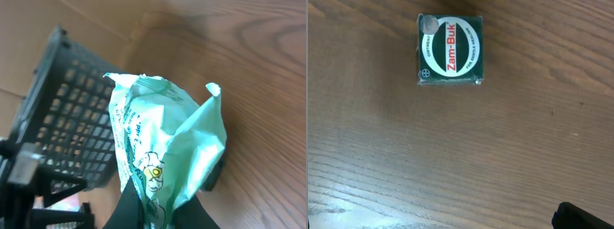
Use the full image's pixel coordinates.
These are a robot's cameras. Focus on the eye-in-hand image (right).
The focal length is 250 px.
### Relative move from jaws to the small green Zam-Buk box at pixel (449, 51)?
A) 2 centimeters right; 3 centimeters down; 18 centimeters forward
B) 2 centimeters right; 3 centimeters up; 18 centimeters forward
B

